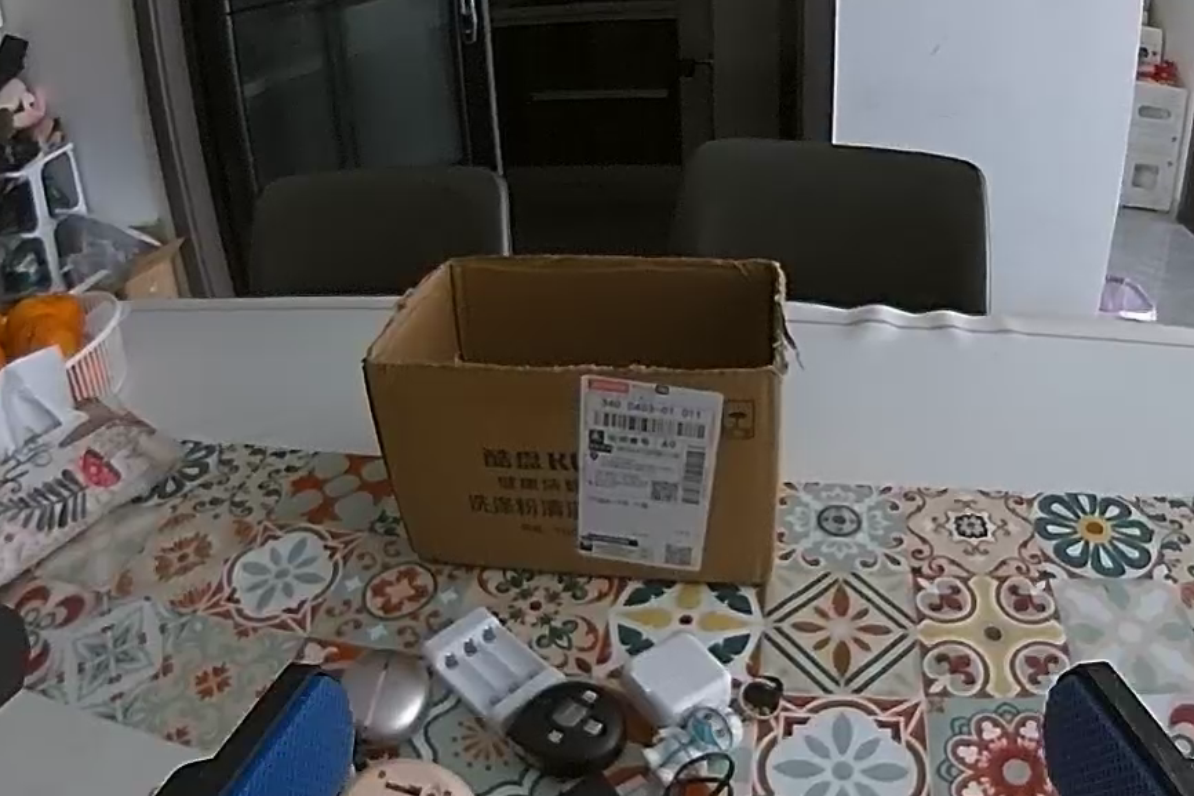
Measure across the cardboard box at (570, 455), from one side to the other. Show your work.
Actual span ≈ 21.1 cm
Edges: (565, 572), (579, 257)
Span in pixels = √((579 − 565)² + (572 − 257)²) = 315 px
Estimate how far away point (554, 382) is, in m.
0.45
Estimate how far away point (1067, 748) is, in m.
0.10
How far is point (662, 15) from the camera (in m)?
3.21
